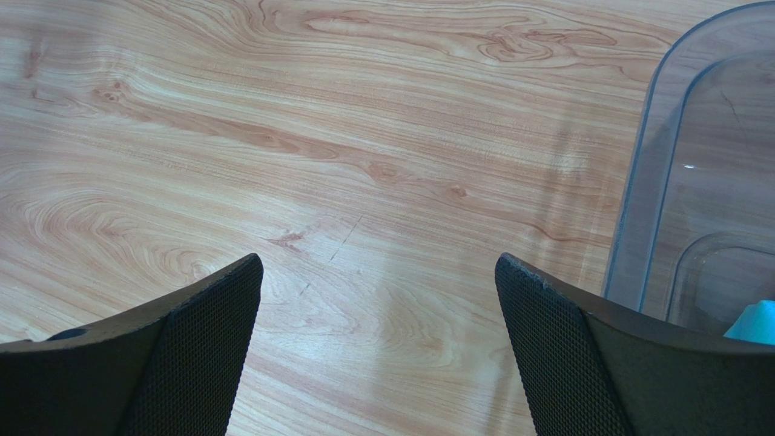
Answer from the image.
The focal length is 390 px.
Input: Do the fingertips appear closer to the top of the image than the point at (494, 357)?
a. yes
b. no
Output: a
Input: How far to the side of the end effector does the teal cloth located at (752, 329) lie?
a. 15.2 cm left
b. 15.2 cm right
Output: b
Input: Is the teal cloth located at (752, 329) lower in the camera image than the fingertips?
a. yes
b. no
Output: a
